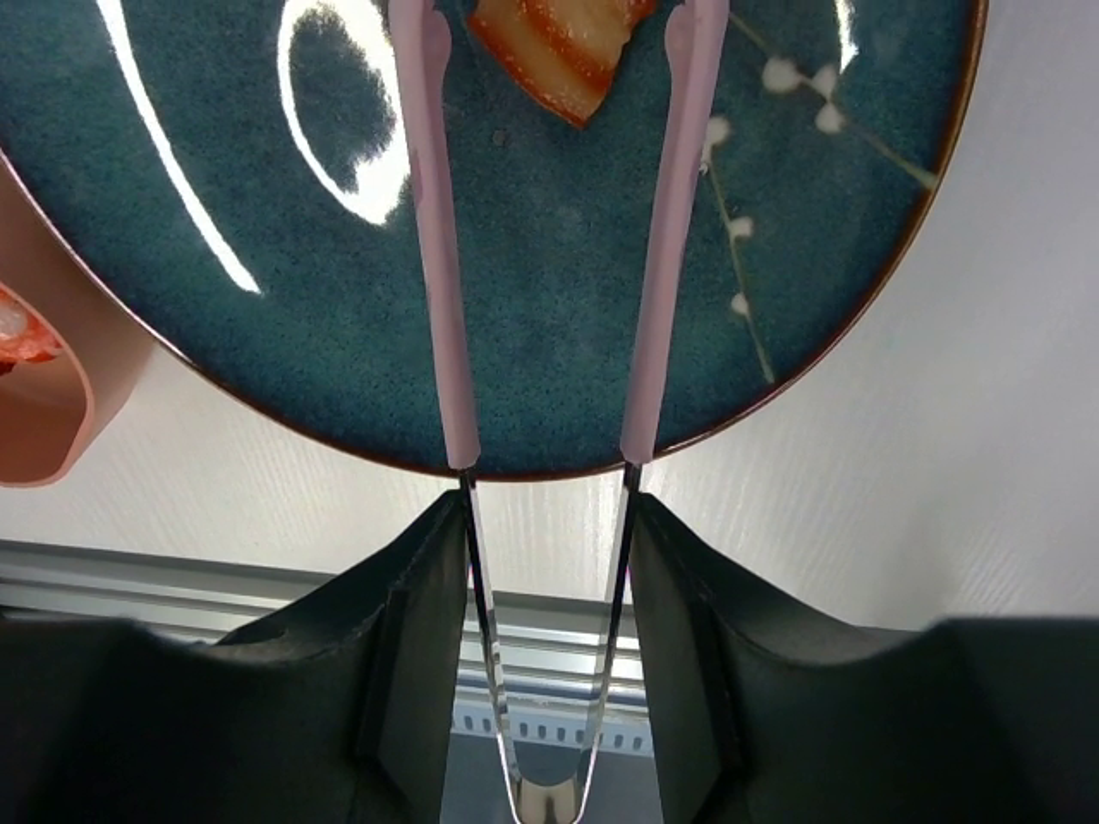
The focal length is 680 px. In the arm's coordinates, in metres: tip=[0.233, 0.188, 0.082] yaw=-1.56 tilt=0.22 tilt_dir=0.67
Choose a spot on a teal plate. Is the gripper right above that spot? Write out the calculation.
Teal plate: pixel (241, 191)
Going straight down, the gripper lands at: (578, 352)
Offset right in the image: about -0.091 m
Offset up in the image: about 0.044 m
Image right, in the arm's axes = (cos(yaw), sin(yaw)) = (cos(-1.56), sin(-1.56)) = (0.011, -1.000)
Image up, in the arm's axes = (-sin(yaw), cos(yaw)) = (1.000, 0.011)
Move = offset right * image right + offset up * image up = -0.091 * (0.011, -1.000) + 0.044 * (1.000, 0.011) = (0.043, 0.091) m
Target = tip + move = (0.233, 0.188) + (0.043, 0.091) = (0.276, 0.279) m
Length of the move = sqrt(0.043^2 + 0.091^2) = 0.101 m
Lined up (within 0.02 m)? 0.101 >= 0.02, so no
